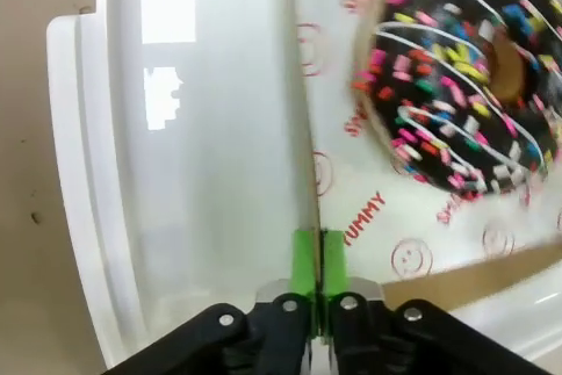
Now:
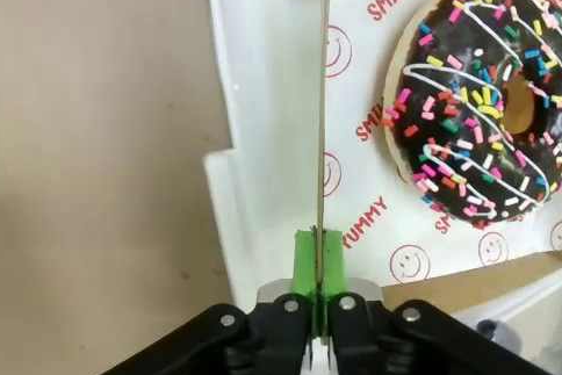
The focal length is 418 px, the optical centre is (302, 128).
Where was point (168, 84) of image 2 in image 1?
out of view
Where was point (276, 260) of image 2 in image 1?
[165, 221]
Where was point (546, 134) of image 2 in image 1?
moved
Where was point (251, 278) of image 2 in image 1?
[107, 237]
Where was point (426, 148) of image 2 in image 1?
moved
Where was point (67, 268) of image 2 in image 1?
out of view
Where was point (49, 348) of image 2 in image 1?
out of view
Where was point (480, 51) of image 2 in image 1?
moved
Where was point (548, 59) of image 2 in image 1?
moved
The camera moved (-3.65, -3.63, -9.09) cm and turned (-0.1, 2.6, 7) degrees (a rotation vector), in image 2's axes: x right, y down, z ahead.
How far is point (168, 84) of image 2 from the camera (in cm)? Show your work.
Same point in image 1: out of view, so can't triangulate
Depth ≈ 21.0 cm
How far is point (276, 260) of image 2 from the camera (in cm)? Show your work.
Same point in image 1: (165, 221)
Lens distortion: too large to triangulate
Depth ≈ 23.1 cm
